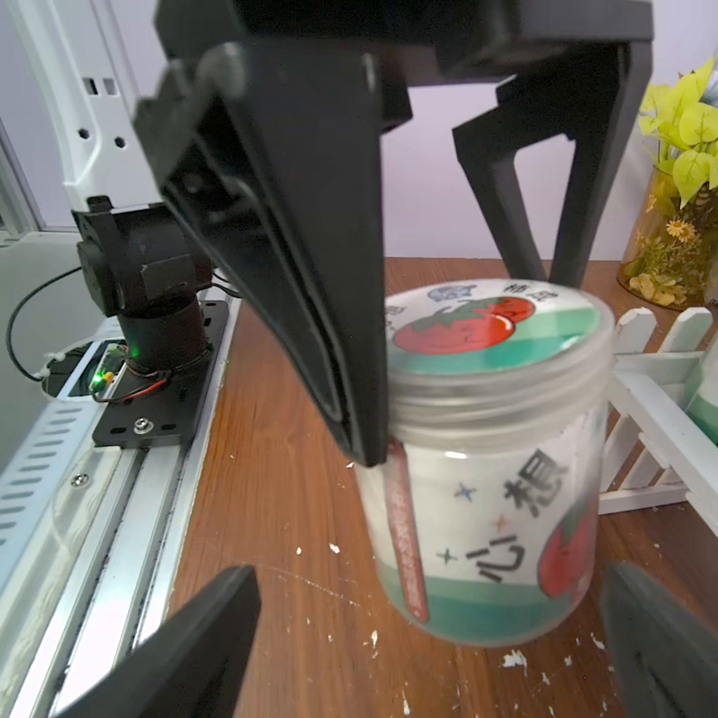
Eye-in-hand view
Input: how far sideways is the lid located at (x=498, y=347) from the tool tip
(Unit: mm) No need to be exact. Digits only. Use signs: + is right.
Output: +15
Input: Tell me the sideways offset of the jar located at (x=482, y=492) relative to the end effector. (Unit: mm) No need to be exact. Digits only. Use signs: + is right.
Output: +11
